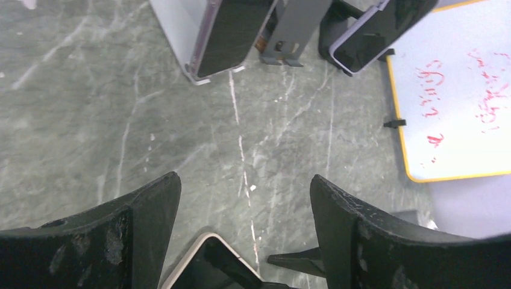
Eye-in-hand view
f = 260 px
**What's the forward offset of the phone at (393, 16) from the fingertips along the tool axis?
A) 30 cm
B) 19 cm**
A) 30 cm

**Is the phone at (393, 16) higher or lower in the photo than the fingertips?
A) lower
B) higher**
B) higher

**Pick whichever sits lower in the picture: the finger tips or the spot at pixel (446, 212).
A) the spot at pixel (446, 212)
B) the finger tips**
A) the spot at pixel (446, 212)

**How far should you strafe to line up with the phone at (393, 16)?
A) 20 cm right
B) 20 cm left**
A) 20 cm right

